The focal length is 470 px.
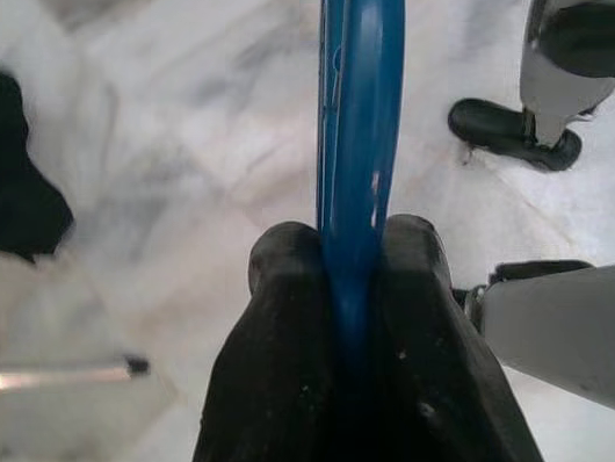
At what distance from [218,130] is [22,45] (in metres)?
0.420

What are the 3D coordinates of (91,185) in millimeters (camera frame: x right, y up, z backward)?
(-363, 77, -785)

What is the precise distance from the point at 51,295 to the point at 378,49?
85.4cm

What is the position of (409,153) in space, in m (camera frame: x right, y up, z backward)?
(0.152, 0.115, -0.707)

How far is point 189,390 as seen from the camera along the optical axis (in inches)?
28.66

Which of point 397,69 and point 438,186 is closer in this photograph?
point 397,69

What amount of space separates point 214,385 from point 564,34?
1.299 feet

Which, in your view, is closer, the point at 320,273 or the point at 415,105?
the point at 320,273

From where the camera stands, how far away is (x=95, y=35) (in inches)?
32.29

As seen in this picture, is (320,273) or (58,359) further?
(58,359)

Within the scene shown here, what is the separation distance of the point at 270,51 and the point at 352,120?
2.445ft

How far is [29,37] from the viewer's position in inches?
33.09

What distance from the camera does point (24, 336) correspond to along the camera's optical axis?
0.794m

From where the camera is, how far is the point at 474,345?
0.063 m

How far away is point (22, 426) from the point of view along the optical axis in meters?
0.779

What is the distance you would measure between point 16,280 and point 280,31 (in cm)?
61.3

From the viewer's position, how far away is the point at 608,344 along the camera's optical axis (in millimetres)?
225

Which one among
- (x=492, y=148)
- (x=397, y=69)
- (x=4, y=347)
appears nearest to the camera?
(x=397, y=69)

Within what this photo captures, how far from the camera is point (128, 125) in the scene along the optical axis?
785 mm

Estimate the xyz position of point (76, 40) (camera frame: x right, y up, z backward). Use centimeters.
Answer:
(-41.1, 33.9, -82.6)

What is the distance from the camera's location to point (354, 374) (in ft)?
0.226

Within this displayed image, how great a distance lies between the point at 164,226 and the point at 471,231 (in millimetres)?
472

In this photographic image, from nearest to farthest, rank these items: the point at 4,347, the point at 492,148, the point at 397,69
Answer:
the point at 397,69 → the point at 492,148 → the point at 4,347
